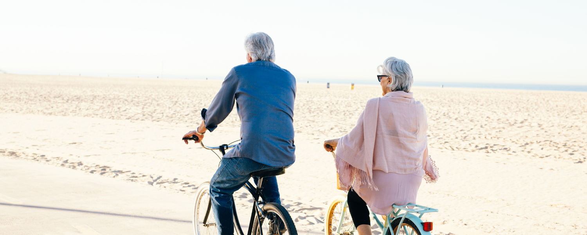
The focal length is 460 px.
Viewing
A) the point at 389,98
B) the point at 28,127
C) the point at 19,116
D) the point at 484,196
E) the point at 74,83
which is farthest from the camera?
the point at 74,83

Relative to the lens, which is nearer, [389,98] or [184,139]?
[389,98]

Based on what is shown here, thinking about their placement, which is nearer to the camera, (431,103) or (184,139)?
(184,139)

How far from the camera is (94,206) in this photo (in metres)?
4.77

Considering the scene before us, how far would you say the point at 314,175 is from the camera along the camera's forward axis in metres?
6.88

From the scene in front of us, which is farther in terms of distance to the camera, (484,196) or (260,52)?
(484,196)

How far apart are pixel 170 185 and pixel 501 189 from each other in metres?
4.41

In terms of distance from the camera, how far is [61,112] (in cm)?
1634

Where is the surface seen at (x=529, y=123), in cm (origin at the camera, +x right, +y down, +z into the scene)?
(732, 19, 1412)

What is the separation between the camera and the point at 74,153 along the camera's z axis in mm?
8219

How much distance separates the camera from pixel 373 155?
2.58m

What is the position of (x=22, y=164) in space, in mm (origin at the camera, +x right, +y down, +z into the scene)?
(-4144, 720, 6957)

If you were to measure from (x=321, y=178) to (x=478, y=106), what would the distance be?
55.5 feet

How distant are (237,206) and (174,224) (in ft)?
2.78

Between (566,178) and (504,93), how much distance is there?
30978 millimetres

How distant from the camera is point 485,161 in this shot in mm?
8148

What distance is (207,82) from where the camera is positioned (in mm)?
60906

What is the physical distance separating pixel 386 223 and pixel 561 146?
8.88 m

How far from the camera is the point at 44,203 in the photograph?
4.80 m

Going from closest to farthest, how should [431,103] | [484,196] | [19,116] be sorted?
[484,196]
[19,116]
[431,103]

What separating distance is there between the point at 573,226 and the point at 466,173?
2.63 meters

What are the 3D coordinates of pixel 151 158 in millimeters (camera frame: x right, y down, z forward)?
(-2487, 708, 7965)

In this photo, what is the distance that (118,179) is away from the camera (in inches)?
245
